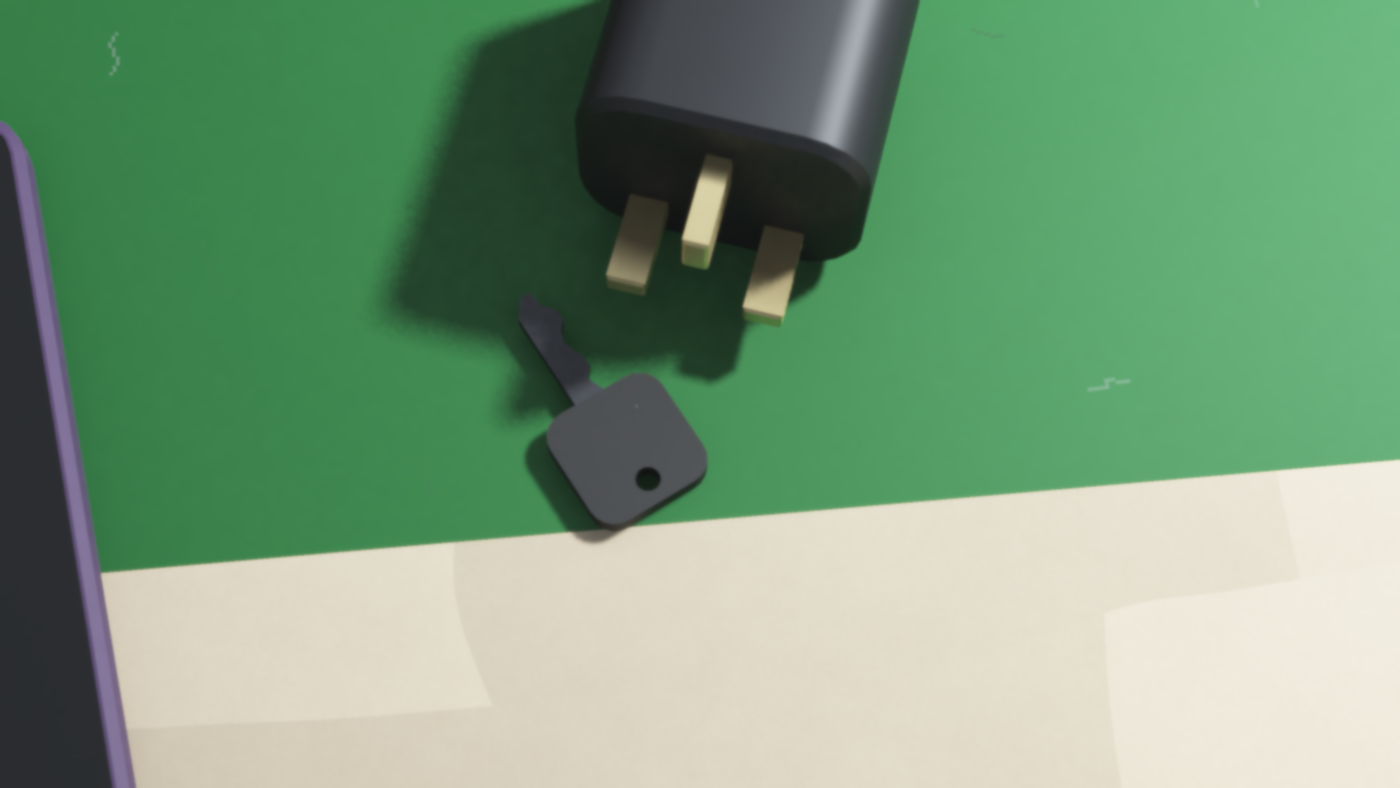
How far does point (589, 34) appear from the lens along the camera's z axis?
1.171 feet

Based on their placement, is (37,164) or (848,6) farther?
(37,164)

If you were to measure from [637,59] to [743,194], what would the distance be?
0.028 m

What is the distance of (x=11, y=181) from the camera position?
33.6 centimetres

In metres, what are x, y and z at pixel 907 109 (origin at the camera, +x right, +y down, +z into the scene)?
(0.035, -0.048, 0.353)

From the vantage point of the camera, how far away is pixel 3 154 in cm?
33.7

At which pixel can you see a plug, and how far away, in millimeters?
(740,130), 306 millimeters

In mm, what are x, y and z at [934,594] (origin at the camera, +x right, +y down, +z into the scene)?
(36, 31, 321)

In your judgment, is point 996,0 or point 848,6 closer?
point 848,6

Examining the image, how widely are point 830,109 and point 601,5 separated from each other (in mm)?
68

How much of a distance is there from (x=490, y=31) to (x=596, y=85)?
0.052 metres

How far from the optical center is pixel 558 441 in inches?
12.81

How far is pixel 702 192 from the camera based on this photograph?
311 mm

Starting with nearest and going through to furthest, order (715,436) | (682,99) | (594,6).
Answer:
1. (682,99)
2. (715,436)
3. (594,6)

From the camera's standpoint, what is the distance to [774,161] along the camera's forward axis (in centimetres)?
31.1

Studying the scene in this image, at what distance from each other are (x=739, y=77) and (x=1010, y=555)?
8.4cm

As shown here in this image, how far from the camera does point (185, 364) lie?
33.3 centimetres

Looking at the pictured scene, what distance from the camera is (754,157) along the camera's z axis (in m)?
0.312
